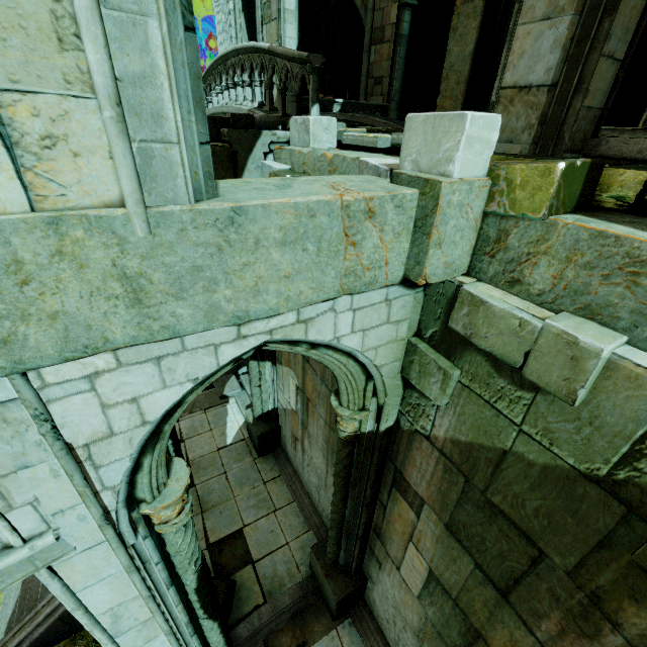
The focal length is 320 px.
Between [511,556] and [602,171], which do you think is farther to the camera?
[511,556]

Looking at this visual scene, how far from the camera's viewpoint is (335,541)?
18.4 ft

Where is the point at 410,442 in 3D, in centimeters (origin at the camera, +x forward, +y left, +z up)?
(388, -105, -142)

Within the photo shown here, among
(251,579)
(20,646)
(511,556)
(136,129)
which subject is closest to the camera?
(136,129)

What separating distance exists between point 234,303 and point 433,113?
1.95 metres

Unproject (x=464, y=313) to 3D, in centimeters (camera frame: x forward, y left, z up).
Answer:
(268, -117, 8)

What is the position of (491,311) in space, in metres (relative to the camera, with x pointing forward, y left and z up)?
(2.44, -1.27, 0.09)

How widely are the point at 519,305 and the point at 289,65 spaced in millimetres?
6632

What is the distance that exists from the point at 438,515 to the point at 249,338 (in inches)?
124

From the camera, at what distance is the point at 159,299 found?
1817mm

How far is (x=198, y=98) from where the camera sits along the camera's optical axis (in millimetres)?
1600

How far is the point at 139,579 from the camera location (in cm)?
291

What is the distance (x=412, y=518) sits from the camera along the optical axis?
4219 millimetres

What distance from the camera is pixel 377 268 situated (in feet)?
8.39

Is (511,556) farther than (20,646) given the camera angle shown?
No

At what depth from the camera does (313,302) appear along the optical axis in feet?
7.79

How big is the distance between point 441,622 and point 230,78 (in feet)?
41.4

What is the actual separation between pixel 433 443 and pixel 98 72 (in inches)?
151

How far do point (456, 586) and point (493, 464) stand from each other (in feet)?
6.58

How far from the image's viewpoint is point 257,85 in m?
7.77

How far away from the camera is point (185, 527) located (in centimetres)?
333

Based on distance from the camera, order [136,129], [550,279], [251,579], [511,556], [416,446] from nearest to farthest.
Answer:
[136,129] → [550,279] → [511,556] → [416,446] → [251,579]
